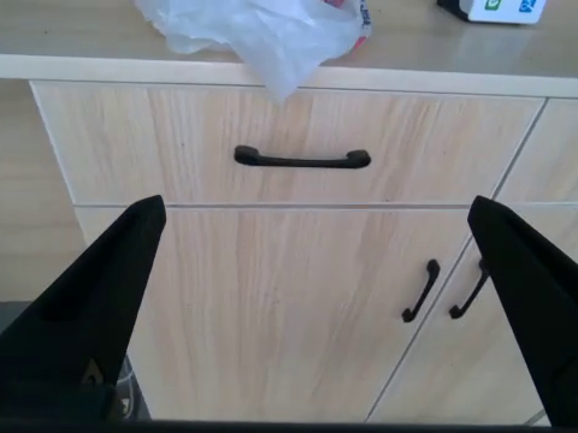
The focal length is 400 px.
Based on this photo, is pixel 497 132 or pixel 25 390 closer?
pixel 25 390

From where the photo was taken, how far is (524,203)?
46.6 cm

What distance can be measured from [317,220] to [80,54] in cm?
28.2

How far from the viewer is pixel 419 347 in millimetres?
666

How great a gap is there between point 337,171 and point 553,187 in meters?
0.26

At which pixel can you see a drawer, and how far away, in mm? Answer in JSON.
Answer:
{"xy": [304, 143], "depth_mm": 390}

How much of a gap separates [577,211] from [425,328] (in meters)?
0.28

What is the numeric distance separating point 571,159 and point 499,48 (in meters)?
0.15

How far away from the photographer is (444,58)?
381 millimetres

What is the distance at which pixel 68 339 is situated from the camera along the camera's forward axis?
7.5cm

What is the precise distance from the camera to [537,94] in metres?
0.38

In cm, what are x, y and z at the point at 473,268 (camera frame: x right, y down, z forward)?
(25.5, 7.2, 53.8)

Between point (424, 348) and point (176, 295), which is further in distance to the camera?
point (424, 348)

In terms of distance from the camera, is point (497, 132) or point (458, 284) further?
point (458, 284)

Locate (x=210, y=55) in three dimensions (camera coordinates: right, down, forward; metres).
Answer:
(-0.066, -0.134, 0.329)

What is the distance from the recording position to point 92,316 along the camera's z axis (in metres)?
0.08

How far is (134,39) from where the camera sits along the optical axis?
352mm

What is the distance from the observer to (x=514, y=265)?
10.5cm
